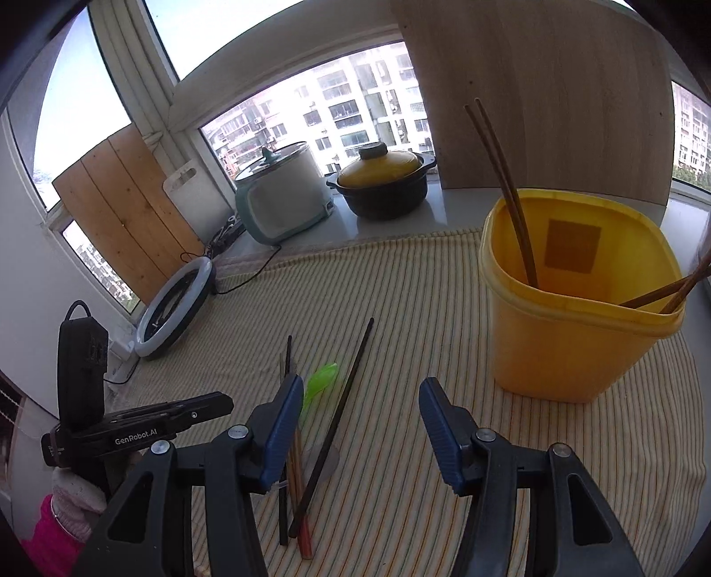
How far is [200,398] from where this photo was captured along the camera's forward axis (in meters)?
0.198

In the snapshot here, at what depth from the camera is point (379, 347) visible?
0.953ft

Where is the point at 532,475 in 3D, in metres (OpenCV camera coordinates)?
(0.054, 0.051, 0.060)

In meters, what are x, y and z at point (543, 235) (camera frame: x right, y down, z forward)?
(0.150, -0.060, 0.179)

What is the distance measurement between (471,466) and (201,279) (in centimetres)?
49.8

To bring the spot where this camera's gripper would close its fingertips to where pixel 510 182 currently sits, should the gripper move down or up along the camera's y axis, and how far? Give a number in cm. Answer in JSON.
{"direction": "up", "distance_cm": 12.4}

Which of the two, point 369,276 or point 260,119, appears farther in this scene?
point 260,119

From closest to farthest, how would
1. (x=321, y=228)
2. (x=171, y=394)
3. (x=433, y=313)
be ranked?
(x=433, y=313) → (x=171, y=394) → (x=321, y=228)

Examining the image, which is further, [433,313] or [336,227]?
[336,227]

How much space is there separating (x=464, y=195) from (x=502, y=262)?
0.332 m

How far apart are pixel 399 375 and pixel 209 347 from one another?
0.300m

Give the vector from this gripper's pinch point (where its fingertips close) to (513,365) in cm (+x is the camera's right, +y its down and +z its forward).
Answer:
(11.1, 0.4, 4.3)

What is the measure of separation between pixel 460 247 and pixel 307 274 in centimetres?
22.9

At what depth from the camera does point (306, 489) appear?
201 mm

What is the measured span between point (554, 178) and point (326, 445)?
1.829ft

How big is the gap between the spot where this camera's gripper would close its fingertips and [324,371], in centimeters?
15.5

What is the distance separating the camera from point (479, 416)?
0.682 ft

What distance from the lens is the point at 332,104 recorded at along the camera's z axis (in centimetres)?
48.5

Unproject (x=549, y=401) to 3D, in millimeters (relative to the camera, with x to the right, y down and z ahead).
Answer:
(170, 83, 189)

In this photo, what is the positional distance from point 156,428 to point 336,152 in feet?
2.121

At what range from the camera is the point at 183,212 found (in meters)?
0.594

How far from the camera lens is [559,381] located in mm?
154

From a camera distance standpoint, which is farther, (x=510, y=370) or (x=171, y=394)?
(x=171, y=394)

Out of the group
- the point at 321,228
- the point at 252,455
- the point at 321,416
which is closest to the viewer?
the point at 252,455

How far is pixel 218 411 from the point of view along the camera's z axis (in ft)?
0.650

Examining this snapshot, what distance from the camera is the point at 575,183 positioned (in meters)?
0.353

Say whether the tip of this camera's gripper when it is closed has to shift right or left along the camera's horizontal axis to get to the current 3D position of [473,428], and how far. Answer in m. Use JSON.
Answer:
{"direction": "right", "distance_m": 0.038}
